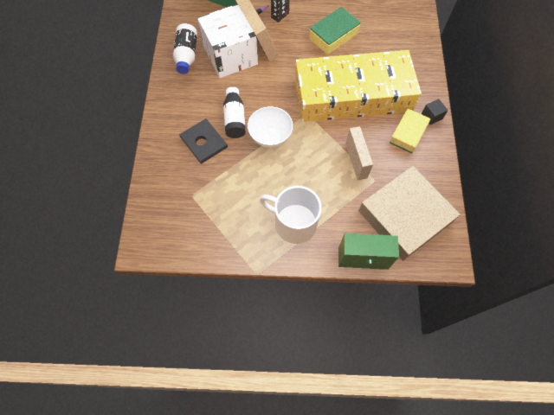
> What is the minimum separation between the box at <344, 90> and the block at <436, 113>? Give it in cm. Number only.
2
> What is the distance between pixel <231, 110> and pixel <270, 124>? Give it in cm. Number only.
9
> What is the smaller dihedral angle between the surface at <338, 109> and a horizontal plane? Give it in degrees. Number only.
90
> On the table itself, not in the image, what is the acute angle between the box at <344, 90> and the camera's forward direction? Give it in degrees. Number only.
83
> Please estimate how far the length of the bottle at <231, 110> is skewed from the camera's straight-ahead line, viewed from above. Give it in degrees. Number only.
6
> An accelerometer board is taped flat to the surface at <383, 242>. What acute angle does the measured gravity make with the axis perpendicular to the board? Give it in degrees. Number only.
0
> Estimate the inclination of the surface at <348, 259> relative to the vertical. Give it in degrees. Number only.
0
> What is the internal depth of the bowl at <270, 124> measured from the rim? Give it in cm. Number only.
4
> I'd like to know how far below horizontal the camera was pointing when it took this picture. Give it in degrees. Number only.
67
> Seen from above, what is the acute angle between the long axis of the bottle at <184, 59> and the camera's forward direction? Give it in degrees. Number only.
0
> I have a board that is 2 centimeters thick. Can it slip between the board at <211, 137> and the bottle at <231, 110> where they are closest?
no
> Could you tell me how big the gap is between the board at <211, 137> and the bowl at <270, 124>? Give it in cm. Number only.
6
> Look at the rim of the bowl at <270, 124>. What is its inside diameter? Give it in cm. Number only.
9
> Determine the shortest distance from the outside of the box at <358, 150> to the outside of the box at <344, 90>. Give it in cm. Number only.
6
